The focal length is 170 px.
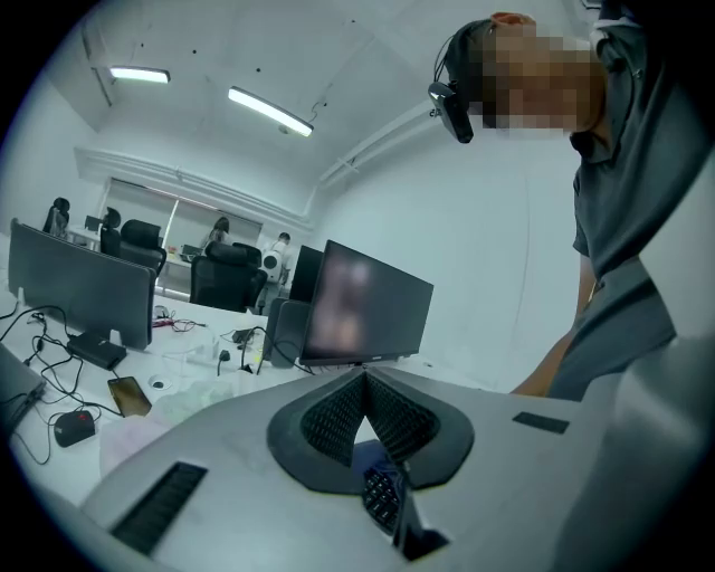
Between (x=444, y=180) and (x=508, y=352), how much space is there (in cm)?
147.5

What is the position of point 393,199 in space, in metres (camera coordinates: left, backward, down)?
(-0.392, -1.799, -0.991)

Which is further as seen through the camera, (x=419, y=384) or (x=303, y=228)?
(x=303, y=228)

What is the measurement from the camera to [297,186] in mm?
2740

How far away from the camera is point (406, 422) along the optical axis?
6.7 centimetres

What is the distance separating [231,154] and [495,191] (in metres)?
3.573

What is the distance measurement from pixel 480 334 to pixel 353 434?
1097 millimetres

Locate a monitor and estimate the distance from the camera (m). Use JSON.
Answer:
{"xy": [362, 307], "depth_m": 0.545}

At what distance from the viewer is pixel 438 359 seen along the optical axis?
3.391 ft

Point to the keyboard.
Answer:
(382, 499)

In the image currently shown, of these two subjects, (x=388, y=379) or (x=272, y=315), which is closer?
(x=388, y=379)

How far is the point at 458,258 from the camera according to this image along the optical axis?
110.2cm

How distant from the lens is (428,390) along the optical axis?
0.074 m

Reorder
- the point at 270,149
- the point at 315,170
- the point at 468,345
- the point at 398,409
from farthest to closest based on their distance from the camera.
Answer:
1. the point at 315,170
2. the point at 270,149
3. the point at 468,345
4. the point at 398,409

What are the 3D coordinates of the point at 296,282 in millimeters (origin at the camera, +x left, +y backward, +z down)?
(243, -625, -12)

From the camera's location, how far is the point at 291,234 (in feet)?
10.412

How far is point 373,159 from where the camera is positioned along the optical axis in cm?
241.0

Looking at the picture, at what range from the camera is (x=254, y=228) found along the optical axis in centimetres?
287.7

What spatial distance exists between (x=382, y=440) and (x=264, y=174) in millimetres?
3448
